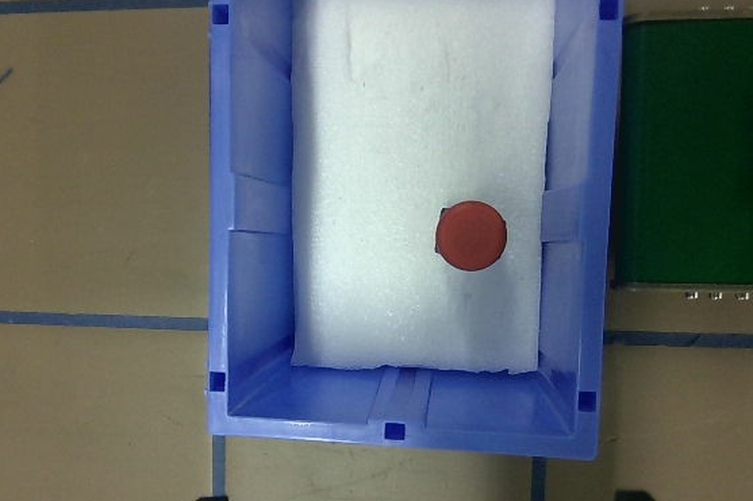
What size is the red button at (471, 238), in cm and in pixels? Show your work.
Physical size: about 3.7 cm
Edges: (471, 201), (471, 270)
Size in the image = 270 - 201 = 69 px
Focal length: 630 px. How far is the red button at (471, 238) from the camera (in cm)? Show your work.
Depth = focal length * physical size / size in the image = 630 * 3.7 / 69 = 33.8 cm
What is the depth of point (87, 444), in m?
0.491
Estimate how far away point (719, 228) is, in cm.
35.8
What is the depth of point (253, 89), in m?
0.356
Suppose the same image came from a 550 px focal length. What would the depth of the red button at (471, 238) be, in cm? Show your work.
Depth = focal length * physical size / size in the image = 550 * 3.7 / 69 = 29.5 cm
